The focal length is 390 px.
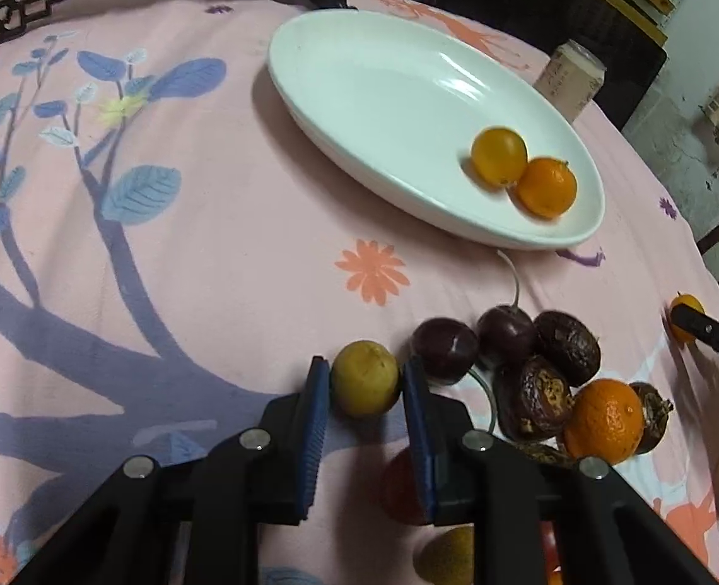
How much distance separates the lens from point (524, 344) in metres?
0.154

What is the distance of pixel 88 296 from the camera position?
121 mm

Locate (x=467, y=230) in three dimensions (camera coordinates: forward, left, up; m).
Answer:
(0.170, -0.049, 0.028)

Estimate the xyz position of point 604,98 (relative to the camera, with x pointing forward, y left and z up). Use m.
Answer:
(1.115, -0.931, 0.719)

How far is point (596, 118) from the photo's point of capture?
0.437 metres

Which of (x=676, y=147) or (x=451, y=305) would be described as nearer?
(x=451, y=305)

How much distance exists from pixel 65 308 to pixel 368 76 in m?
0.253

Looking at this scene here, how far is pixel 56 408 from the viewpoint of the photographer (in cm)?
9.9

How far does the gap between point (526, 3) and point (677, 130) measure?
846 mm

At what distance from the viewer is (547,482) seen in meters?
0.065

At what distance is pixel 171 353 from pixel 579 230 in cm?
22.6

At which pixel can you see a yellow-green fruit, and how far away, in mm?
(364, 377), 120 mm

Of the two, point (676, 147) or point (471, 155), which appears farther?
point (676, 147)

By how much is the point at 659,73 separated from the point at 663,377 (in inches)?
63.15

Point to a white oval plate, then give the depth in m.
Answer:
(377,76), 0.265 m

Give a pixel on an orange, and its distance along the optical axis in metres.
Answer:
[604,420], 0.143 metres

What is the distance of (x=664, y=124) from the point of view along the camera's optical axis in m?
1.097

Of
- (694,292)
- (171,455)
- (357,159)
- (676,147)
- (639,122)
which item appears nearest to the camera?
(171,455)

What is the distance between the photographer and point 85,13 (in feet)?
0.676

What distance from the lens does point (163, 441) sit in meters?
0.110
